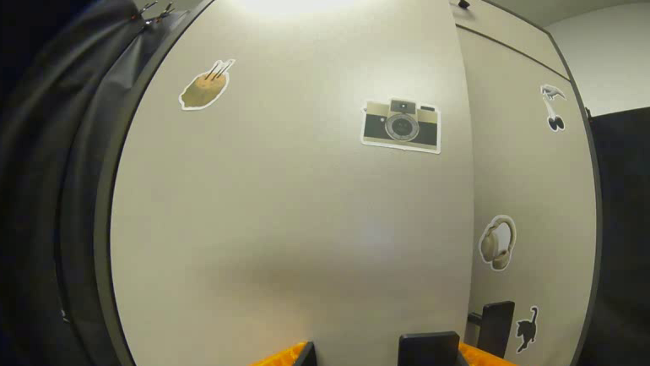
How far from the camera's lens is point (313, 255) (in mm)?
125

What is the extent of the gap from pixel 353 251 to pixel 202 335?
102mm

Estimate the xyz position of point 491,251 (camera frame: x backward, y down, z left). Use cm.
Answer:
(-19.0, 6.3, -14.0)

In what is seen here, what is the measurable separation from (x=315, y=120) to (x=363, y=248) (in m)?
0.08

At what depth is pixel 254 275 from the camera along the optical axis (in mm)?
124

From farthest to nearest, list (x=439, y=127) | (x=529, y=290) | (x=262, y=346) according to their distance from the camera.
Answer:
(x=529, y=290) > (x=439, y=127) > (x=262, y=346)

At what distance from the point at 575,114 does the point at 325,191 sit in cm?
36.6

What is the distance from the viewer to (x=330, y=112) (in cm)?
14.2

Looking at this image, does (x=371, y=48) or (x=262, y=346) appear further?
(x=371, y=48)

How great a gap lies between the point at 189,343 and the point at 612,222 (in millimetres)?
785

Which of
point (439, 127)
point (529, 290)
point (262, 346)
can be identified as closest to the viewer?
point (262, 346)

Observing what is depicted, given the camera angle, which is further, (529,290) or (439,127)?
(529,290)

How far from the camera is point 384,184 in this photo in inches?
5.19

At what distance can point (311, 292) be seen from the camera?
0.396 feet

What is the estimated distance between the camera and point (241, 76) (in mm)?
152

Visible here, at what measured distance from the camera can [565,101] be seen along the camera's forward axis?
0.791 ft

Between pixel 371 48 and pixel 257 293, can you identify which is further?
pixel 371 48

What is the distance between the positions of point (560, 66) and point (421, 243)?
1.357ft

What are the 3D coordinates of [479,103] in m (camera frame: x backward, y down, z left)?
(-0.224, -0.095, -0.143)

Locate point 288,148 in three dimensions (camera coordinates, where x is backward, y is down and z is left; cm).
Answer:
(-13.9, -2.1, 1.9)

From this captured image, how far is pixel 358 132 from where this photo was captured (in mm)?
139

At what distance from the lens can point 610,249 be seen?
1.105 feet

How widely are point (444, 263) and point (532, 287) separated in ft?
0.53
